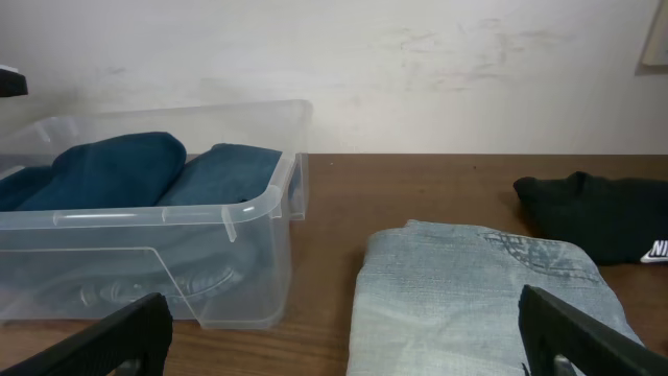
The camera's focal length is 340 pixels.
In gripper-forward terms, how far away is the teal garment @ (115,172) from the tips? In centimetres, please. Reply in plain English.
=> In the pointing direction, the distance still to close between the jaws and the teal garment @ (115,172) is 27.1 centimeters.
In which direction and by how much should the end effector translate sideways to align with the teal garment @ (115,172)? In centimetres, please. Reply in plain English.
=> Taken left-right from the claw, the teal garment @ (115,172) is located 24.0 centimeters to the left.
Moving forward 9.6 centimeters along where it's aimed, does the hand stay short of the grey jeans @ (444,276)?
=> Yes
Relative to my fingertips, how far to the side is the grey jeans @ (444,276)? In centimetres, please. Reply in plain English.
=> The side-to-side move that centers the gripper on the grey jeans @ (444,276) is 9.0 centimeters to the right.
